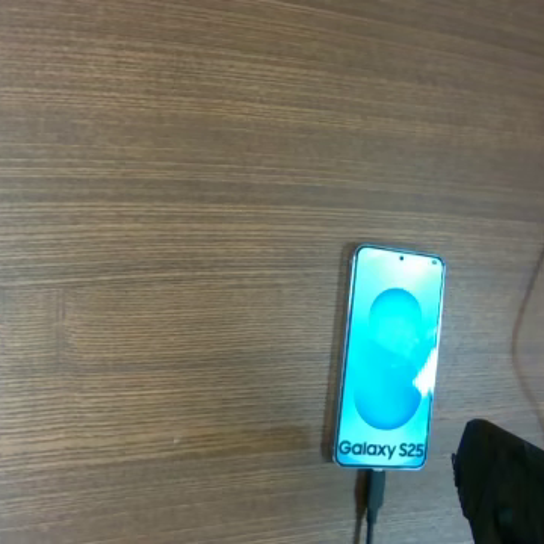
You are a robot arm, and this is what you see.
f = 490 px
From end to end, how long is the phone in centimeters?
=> 15 cm
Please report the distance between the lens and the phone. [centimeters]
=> 33 cm
